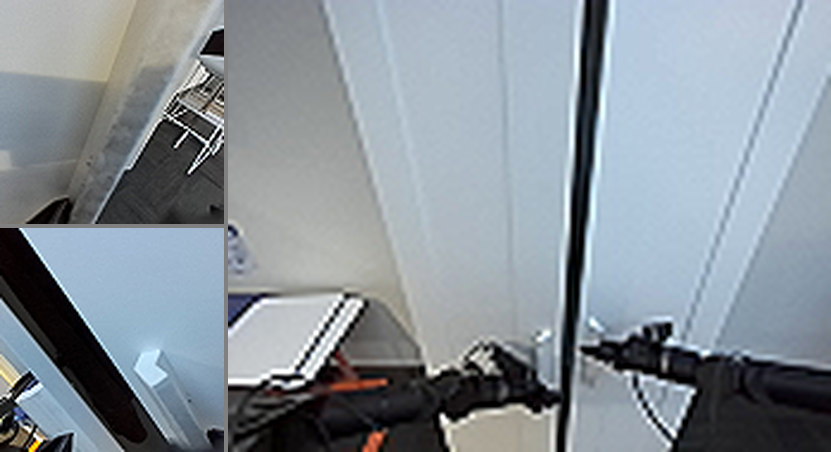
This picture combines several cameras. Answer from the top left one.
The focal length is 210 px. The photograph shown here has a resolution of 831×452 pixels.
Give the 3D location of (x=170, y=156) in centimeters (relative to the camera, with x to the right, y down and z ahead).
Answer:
(48.6, 37.1, 181.4)

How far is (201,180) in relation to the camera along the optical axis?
1.683 meters

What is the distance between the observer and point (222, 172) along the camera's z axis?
1.843 m

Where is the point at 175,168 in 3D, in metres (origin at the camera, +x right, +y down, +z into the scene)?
(0.496, 0.444, 1.710)

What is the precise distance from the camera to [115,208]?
1.238m

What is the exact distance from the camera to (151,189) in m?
1.446

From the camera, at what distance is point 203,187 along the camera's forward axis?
1.624 meters

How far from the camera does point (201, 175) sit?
68.24 inches

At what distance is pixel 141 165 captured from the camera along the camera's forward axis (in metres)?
1.612

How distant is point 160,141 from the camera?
1950mm

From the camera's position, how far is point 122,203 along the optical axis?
1280 mm

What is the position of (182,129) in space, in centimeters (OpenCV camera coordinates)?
(70.9, 18.3, 221.3)
